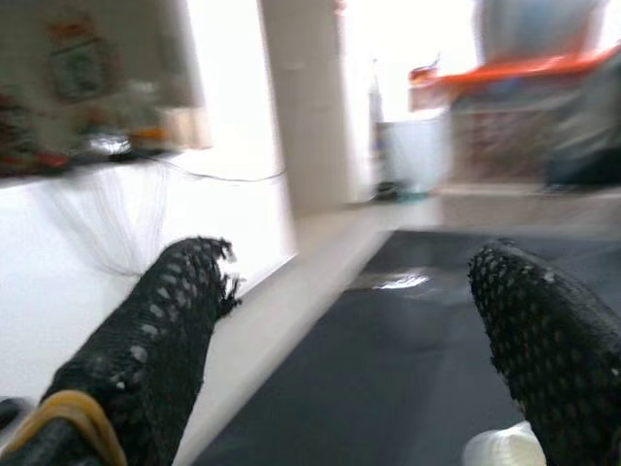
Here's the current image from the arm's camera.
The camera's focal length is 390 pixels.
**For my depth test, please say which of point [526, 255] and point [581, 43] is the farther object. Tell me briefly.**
Point [581, 43], I'd say.

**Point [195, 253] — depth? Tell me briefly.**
84 millimetres or so.

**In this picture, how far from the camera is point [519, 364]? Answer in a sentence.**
It's roughly 79 millimetres from the lens.

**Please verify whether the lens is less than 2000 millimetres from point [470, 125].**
yes

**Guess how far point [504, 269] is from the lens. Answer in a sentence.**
It's about 85 millimetres away.

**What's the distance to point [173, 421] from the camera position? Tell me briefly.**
Around 68 millimetres.

